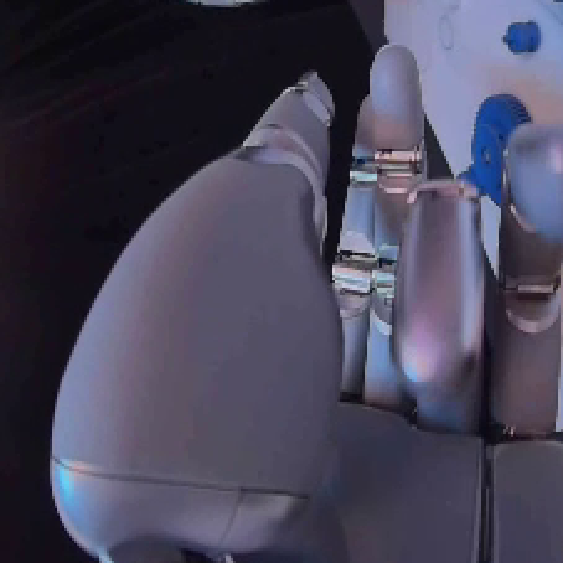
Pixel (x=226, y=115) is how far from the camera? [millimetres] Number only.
824

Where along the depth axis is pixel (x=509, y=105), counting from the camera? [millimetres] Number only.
159

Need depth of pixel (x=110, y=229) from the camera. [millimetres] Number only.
752

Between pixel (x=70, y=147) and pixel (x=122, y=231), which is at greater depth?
pixel (x=70, y=147)

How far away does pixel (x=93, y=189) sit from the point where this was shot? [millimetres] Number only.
808

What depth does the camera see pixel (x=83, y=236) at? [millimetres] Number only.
758

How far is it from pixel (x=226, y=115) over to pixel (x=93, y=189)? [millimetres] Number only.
392

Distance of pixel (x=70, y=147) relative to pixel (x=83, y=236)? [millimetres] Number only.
304

